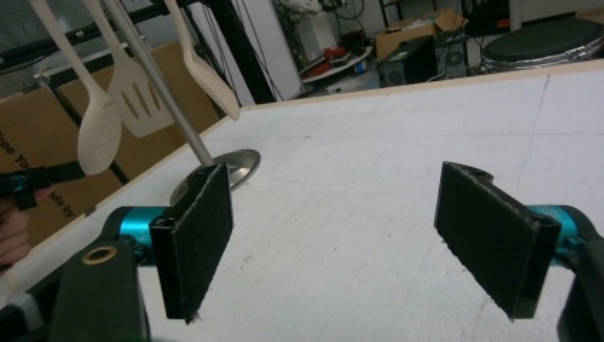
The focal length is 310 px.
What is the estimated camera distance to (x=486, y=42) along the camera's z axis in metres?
2.498

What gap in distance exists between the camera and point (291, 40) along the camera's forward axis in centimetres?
318.2

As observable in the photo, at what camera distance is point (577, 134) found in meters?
0.253

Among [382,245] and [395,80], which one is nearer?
[382,245]

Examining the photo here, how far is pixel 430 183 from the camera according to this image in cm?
27.4

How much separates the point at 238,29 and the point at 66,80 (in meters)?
1.109

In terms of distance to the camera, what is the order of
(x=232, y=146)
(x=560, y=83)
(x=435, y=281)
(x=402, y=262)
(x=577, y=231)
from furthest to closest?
(x=232, y=146)
(x=560, y=83)
(x=402, y=262)
(x=435, y=281)
(x=577, y=231)

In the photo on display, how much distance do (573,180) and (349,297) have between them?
0.179 meters

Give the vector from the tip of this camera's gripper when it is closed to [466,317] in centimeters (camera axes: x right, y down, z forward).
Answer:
(8.2, 7.5, 5.8)

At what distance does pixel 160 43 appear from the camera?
2.300 metres

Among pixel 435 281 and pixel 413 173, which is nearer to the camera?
pixel 435 281

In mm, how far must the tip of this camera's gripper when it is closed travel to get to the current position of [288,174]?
276

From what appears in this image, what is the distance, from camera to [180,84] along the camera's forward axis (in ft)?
6.832

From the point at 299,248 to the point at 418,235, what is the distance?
0.098 metres

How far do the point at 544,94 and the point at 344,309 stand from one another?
0.998 feet

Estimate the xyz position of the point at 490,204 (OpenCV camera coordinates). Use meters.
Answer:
(0.047, 0.009, 0.077)

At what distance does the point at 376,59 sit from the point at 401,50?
142.0 centimetres

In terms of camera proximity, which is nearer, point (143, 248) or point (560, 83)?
point (143, 248)

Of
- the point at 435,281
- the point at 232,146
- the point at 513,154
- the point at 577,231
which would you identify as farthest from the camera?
the point at 232,146

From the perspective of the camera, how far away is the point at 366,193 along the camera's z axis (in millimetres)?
296

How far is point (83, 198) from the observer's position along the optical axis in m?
1.755

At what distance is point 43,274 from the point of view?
0.423 metres

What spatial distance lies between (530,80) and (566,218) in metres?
0.365

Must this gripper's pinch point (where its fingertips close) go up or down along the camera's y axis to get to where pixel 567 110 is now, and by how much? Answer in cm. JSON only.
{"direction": "up", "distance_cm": 6.2}

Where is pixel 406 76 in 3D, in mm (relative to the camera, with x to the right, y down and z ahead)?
(562, -506, 1663)

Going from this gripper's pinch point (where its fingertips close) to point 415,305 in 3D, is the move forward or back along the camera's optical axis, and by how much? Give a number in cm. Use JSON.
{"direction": "forward", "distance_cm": 7.5}

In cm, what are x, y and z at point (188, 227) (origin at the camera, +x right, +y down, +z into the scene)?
(-2.6, 1.3, 7.1)
